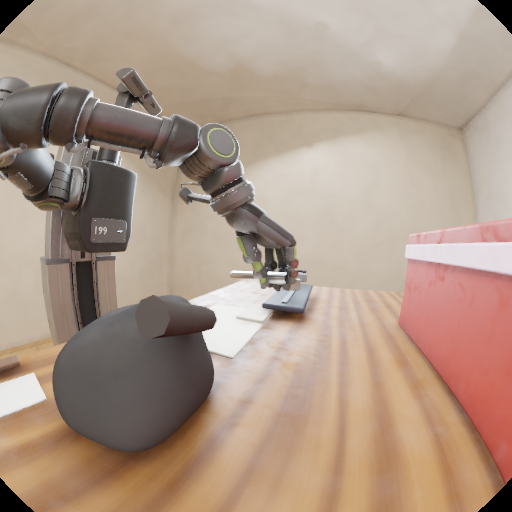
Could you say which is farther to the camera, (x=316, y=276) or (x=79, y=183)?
(x=316, y=276)

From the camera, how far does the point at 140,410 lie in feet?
0.286

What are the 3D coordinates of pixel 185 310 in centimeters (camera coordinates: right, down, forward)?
(-3.7, 2.9, 10.0)

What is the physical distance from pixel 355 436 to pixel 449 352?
0.175m

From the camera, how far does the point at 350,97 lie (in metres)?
1.577

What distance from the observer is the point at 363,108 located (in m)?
1.707

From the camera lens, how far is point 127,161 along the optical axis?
71.34 inches

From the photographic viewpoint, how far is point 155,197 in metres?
2.331

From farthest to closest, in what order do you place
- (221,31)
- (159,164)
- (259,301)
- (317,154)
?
(317,154), (221,31), (259,301), (159,164)

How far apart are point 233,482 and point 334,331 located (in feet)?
1.114

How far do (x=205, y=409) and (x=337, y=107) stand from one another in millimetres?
2709

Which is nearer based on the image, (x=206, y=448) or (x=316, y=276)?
(x=206, y=448)

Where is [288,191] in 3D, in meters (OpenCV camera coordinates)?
(0.356, -0.706, 2.139)

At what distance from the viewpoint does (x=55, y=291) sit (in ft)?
1.201

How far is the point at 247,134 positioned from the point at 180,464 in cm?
276.0

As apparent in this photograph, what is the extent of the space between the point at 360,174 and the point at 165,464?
7.783 ft

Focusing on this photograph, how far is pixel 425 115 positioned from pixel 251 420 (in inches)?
117.31

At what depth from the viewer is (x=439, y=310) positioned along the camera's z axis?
213 millimetres

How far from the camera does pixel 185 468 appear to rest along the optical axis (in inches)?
3.36

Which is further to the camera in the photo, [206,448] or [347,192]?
[347,192]

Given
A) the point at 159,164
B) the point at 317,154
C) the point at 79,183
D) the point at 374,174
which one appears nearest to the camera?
the point at 159,164

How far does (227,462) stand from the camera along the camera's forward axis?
9.8cm

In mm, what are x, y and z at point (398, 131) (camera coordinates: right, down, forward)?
(1656, -1447, 1650)
